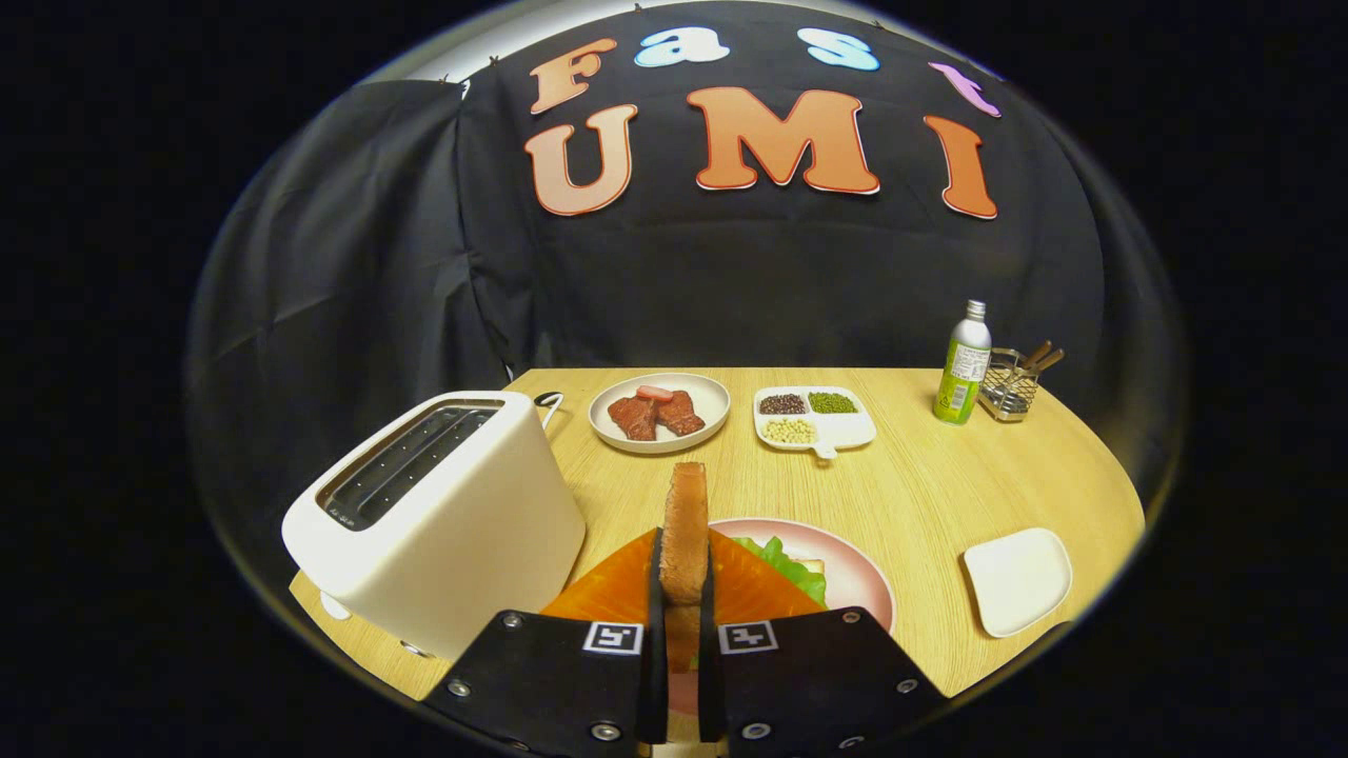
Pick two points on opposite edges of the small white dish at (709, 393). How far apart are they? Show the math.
Actual size ~ 20.7 cm
Edges: (590, 419), (727, 407)
Apparent size = sqrt((727 - 590)**2 + (419 - 407)**2) = 138 px
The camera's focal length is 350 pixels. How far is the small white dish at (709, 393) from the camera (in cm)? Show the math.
Depth = focal length * actual size / apparent size = 350 * 20.7 / 138 = 52.5 cm
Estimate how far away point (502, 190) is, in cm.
70.5
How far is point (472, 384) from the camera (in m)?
0.86
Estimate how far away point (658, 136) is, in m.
0.54
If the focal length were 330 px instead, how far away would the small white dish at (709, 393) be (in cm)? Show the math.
Depth = focal length * actual size / apparent size = 330 * 20.7 / 138 = 49.5 cm
